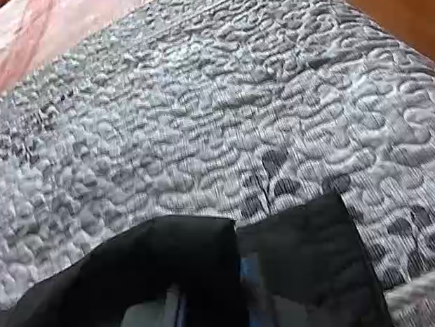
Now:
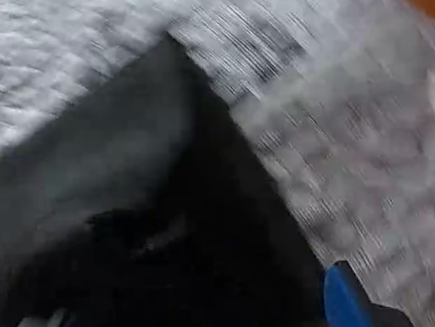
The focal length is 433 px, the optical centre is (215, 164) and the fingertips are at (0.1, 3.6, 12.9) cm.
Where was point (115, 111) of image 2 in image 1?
[276, 247]
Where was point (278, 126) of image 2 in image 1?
[418, 310]
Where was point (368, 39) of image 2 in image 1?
out of view
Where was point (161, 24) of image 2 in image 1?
[324, 176]
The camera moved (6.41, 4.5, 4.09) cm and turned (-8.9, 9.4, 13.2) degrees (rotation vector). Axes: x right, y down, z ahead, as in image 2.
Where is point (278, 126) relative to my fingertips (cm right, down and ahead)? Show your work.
Same point in image 1: (418, 310)
Lens distortion: too large to triangulate
Depth by eye ≈ 22.7 cm
Right of the camera = (x - centre x) · depth / focal length = (278 - 215) · 22.7 / 433 = 3.3 cm
Down from the camera = (y - centre y) · depth / focal length = (126 - 164) · 22.7 / 433 = -2.0 cm
Offset = (right, down, depth) - fingertips = (3.3, -2.0, 22.7) - (0.1, 3.6, 12.9) = (3.2, -5.6, 9.8) cm
Is that point where the fingertips would close? no
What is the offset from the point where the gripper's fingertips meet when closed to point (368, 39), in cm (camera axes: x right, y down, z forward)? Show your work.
Same point in image 1: out of view, so can't triangulate
Depth by eye ≈ 22.2 cm
Right of the camera ≈ 8.5 cm
Down from the camera ≈ -6.9 cm
Offset = (right, down, depth) - fingertips = (8.5, -6.9, 22.2) - (0.1, 3.6, 12.9) = (8.4, -10.5, 9.3) cm
Is that point where the fingertips would close? no
